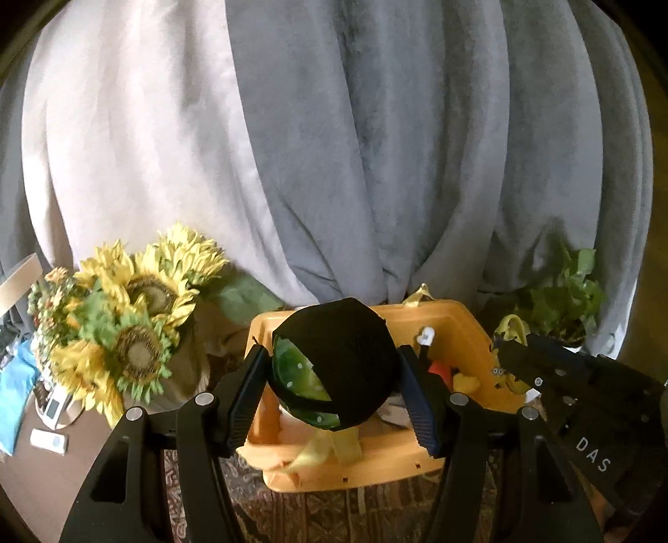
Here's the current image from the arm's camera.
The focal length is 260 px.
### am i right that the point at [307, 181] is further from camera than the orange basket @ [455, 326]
Nope

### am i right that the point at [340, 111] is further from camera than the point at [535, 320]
Nope

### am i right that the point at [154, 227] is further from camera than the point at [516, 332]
Yep

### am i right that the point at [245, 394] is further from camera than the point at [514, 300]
Nope

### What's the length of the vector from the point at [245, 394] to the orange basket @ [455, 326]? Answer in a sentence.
It's about 0.326 m.

